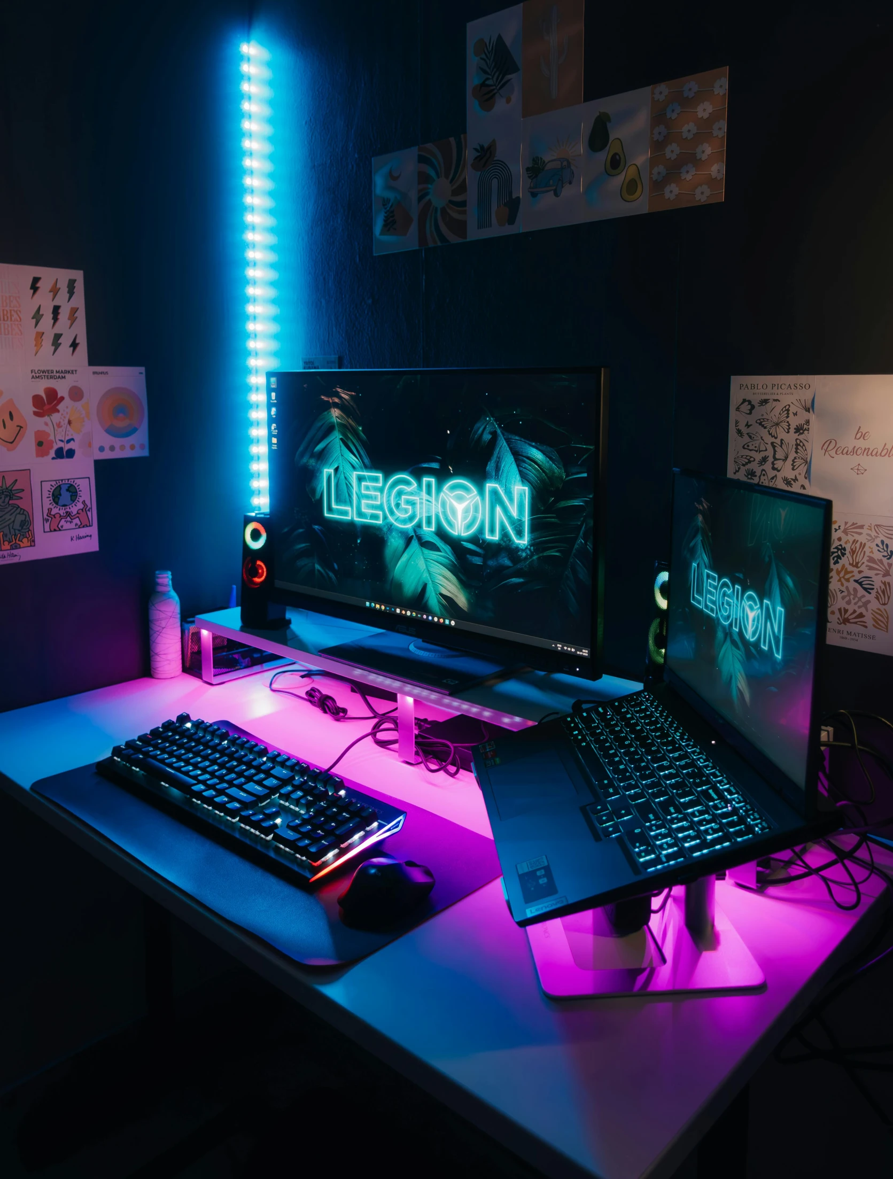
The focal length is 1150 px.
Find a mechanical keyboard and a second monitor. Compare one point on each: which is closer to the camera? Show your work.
Mechanical keyboard: at (253, 794), depth ≈ 116.6 cm
Second monitor: at (445, 514), depth ≈ 133.4 cm
Depths: 116.6 < 133.4
Closer: mechanical keyboard
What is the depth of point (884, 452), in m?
1.120
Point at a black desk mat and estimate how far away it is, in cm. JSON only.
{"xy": [268, 889], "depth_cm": 104.5}
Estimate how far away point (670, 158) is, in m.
1.262
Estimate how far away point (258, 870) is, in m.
1.077
